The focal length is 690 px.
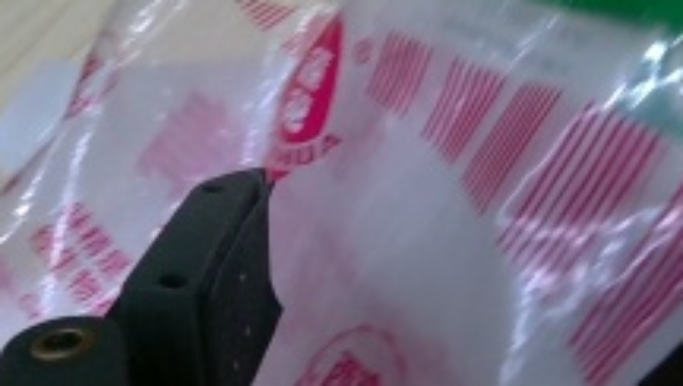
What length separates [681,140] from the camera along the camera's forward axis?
0.235ft

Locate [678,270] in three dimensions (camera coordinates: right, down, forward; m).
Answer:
(0.034, 0.008, 0.067)

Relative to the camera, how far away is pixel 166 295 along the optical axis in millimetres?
72

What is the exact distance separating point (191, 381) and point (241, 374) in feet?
0.036

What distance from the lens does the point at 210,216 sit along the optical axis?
0.086m

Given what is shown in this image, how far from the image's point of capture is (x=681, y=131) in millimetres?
72

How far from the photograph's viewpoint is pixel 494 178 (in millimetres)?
85

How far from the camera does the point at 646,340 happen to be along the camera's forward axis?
0.068 meters

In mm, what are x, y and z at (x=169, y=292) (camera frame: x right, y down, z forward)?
(-18, 10, 72)

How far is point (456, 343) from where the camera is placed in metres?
0.084

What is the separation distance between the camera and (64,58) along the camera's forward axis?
0.212m

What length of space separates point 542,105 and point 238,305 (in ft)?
0.144

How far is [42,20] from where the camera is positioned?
0.225 m

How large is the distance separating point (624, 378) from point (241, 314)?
0.146 ft

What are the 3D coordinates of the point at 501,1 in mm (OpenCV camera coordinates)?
(21, -25, 90)
